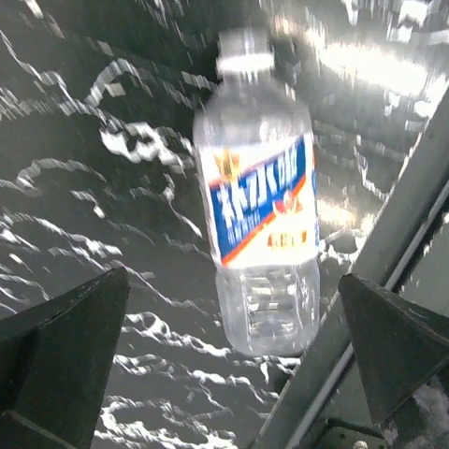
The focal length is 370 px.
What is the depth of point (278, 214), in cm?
19.6
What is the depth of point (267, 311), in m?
0.225
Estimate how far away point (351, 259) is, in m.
0.277
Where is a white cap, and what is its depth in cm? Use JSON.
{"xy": [244, 51], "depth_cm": 18.6}
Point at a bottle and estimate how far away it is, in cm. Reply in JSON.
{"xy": [253, 131], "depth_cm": 18.0}
